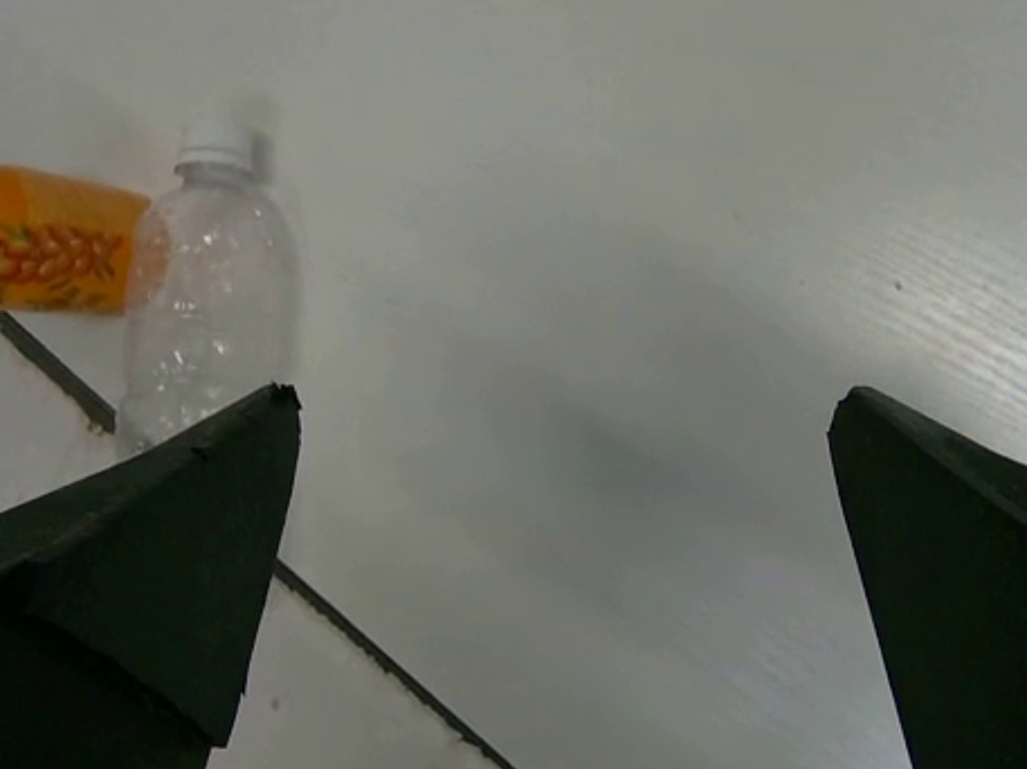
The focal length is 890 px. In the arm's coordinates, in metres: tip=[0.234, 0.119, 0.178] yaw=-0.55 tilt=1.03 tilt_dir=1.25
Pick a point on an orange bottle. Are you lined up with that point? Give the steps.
Orange bottle: pixel (7, 237)
Spot straight below the gripper: (753, 395)
Gap right in the image: about -0.287 m
Gap up in the image: about 0.066 m
Image right, in the arm's axes = (cos(yaw), sin(yaw)) = (cos(-0.55), sin(-0.55)) = (0.853, -0.523)
Image up, in the arm's axes = (-sin(yaw), cos(yaw)) = (0.523, 0.853)
Move = gap right * image right + gap up * image up = -0.287 * (0.853, -0.523) + 0.066 * (0.523, 0.853) = (-0.210, 0.206) m
Target = tip + move = (0.234, 0.119) + (-0.210, 0.206) = (0.024, 0.325) m
Distance to move = sqrt((-0.210)^2 + 0.206^2) = 0.294 m
Lined up (within 0.02 m)? 0.294 >= 0.02, so no
